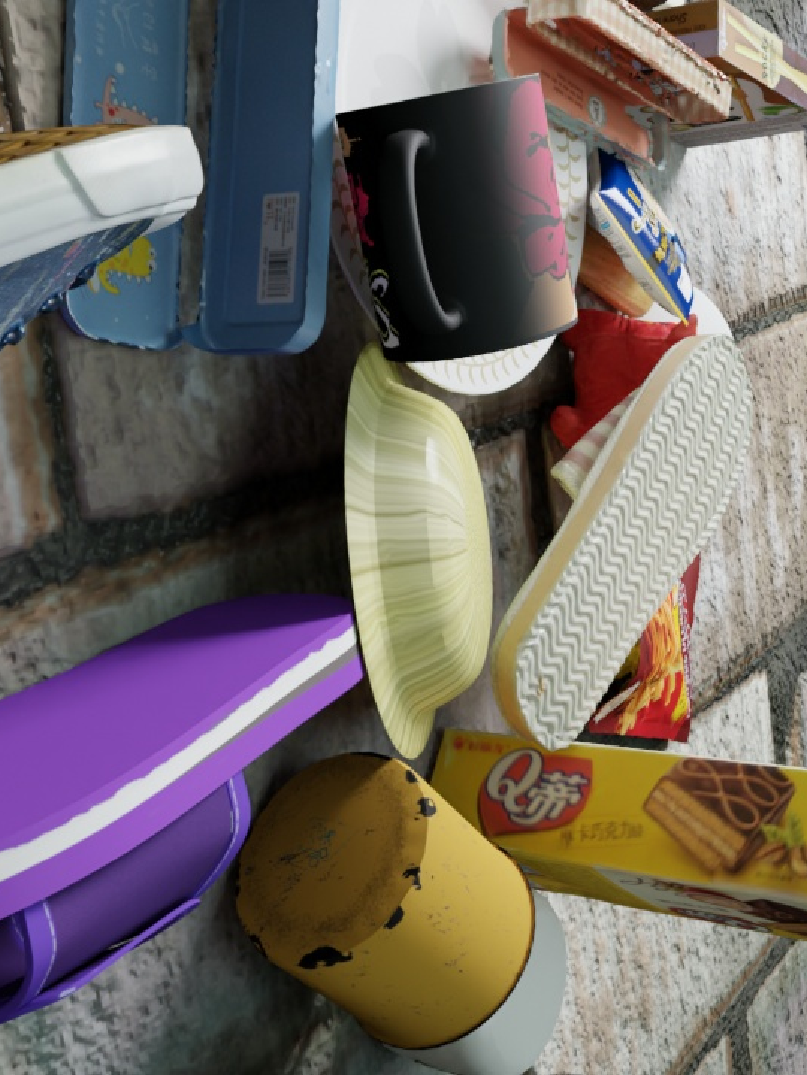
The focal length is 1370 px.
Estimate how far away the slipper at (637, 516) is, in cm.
71.0
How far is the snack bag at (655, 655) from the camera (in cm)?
86.1
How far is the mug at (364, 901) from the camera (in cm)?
59.9
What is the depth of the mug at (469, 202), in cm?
53.6
